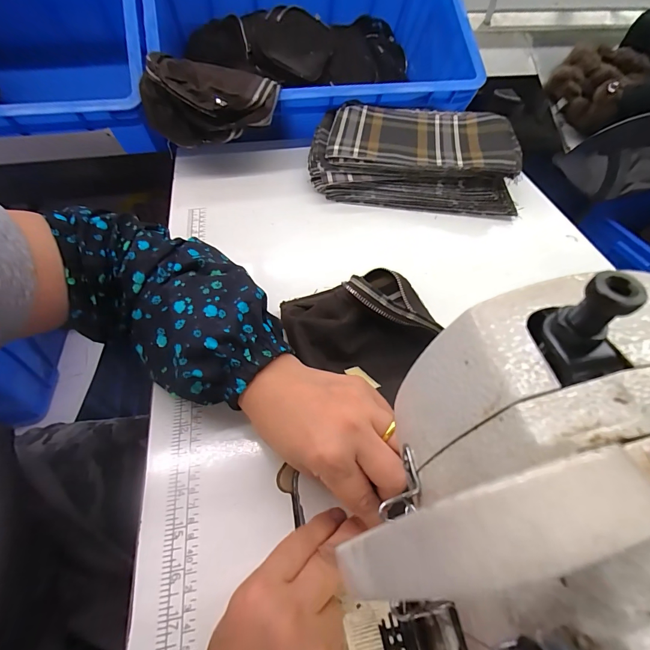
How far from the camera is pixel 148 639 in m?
0.212

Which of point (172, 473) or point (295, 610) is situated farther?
point (172, 473)

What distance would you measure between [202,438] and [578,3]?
1323 millimetres

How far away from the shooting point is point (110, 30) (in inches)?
24.73

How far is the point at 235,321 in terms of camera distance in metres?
0.258

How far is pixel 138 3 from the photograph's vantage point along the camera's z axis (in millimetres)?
505

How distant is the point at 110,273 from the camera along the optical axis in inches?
11.48

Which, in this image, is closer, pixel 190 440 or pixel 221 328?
pixel 221 328

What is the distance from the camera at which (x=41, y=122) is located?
0.470m

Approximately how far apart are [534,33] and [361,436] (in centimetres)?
118.3

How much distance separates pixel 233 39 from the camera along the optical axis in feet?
2.038

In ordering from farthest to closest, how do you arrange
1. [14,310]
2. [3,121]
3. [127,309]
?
[3,121] > [127,309] > [14,310]

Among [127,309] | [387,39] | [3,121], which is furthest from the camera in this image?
[387,39]

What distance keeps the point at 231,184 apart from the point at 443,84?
14.79 inches

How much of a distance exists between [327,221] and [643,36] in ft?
3.073

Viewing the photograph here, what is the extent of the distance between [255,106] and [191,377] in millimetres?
397

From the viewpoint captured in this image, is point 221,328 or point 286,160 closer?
point 221,328

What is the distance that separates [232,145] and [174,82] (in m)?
0.121

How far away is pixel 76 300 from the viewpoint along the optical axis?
280 millimetres

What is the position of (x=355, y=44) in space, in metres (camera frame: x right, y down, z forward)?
(0.059, -0.536, 0.648)

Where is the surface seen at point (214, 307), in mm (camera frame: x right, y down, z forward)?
(-84, -13, 260)

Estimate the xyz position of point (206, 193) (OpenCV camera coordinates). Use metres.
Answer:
(-0.166, -0.185, 0.478)

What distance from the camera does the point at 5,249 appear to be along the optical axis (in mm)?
236
